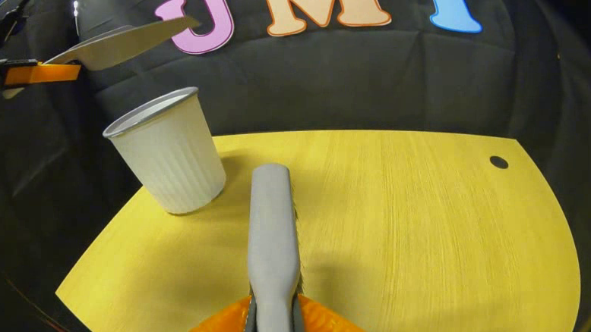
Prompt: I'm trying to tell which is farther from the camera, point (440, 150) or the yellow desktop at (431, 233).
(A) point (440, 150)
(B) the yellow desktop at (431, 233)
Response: A

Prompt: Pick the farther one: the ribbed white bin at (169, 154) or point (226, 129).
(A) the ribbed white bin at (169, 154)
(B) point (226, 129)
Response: B

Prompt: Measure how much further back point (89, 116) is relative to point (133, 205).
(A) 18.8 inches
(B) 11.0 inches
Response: B

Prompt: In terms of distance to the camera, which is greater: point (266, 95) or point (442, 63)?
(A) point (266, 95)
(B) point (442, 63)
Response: A

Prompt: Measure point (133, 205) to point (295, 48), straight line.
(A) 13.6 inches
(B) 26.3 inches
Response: B

